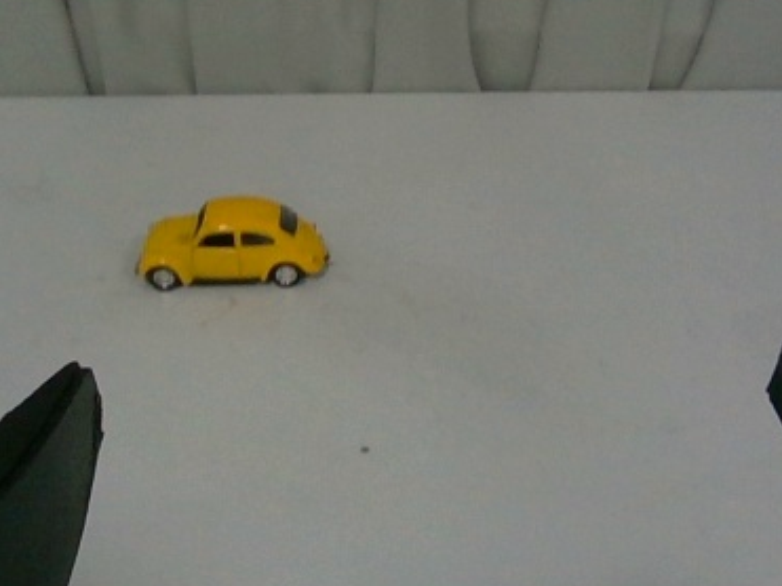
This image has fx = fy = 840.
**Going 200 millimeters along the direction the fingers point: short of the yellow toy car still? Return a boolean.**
True

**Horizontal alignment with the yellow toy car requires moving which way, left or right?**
Left.

